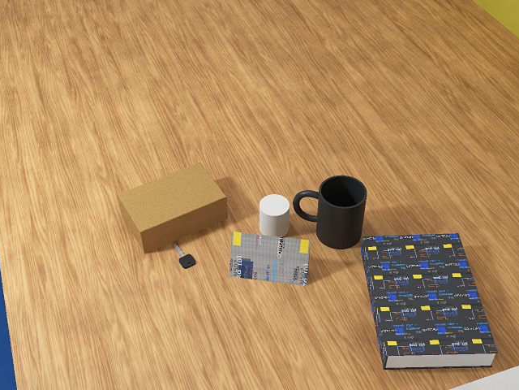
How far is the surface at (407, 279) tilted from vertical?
about 90 deg
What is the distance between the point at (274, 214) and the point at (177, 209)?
about 142 mm
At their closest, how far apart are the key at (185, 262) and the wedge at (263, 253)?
about 52 mm
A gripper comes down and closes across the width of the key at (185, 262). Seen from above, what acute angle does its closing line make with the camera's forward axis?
about 56 deg
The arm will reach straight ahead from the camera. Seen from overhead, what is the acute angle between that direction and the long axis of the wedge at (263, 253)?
about 81 deg
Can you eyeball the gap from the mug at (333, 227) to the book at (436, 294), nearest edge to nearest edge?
about 13 mm
